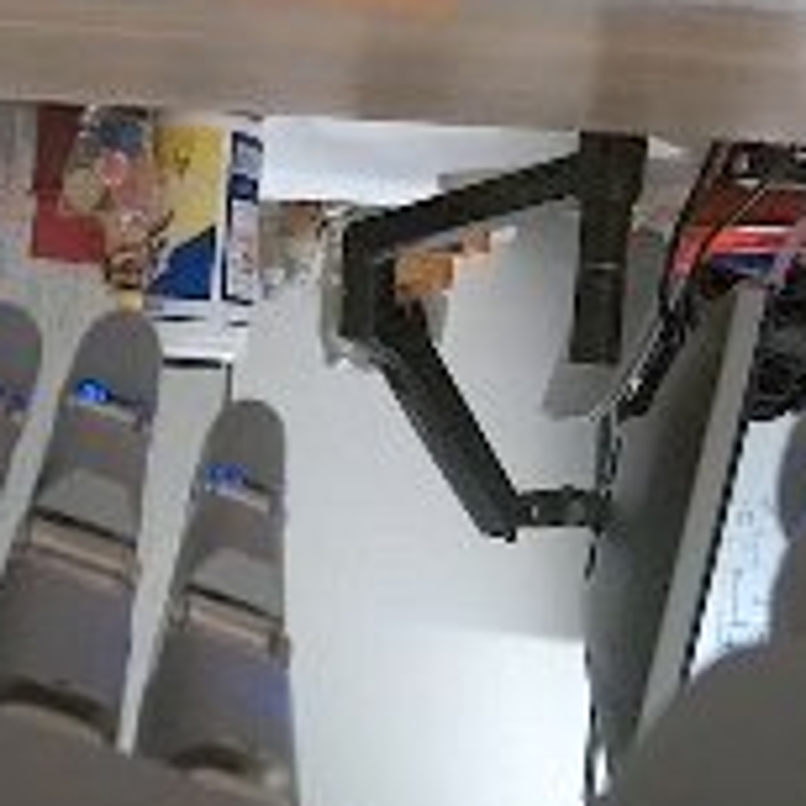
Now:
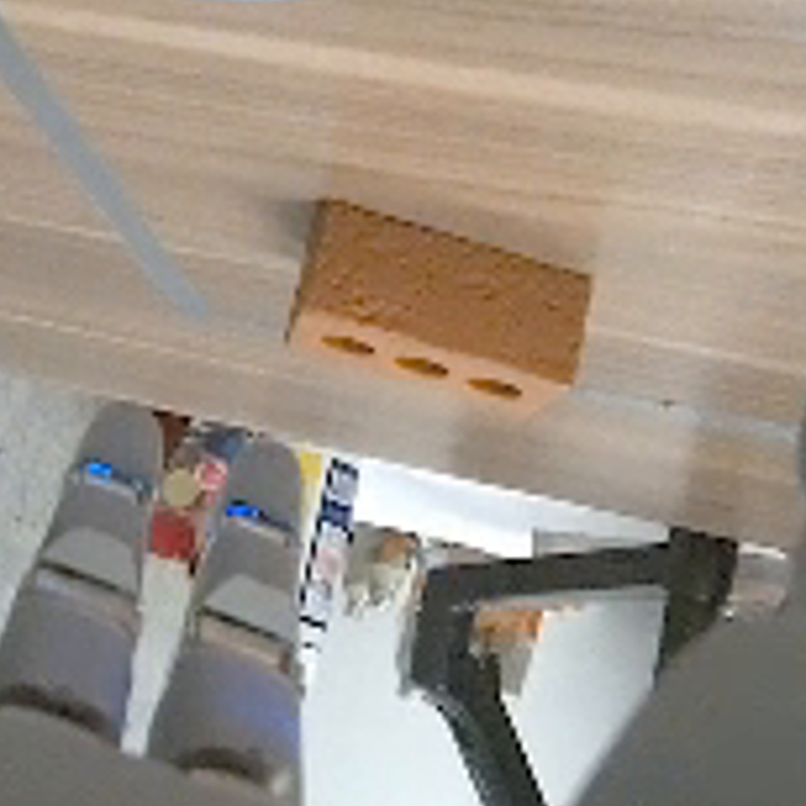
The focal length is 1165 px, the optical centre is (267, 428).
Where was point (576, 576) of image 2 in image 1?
[489, 204]
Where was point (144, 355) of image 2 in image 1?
[26, 38]
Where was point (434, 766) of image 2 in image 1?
[374, 422]
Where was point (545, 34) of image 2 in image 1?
out of view
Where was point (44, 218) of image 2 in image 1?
out of view
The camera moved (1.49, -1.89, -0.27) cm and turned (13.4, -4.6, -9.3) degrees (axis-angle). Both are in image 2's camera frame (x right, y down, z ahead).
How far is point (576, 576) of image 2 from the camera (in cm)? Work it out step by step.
Match in image 1: (489, 204)
Lens distortion: small, but non-square pixels can throw off triangulation
Depth ≈ 89.8 cm
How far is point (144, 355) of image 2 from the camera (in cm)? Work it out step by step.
Match in image 1: (26, 38)
Lens distortion: small, but non-square pixels can throw off triangulation
Depth ≈ 69.7 cm
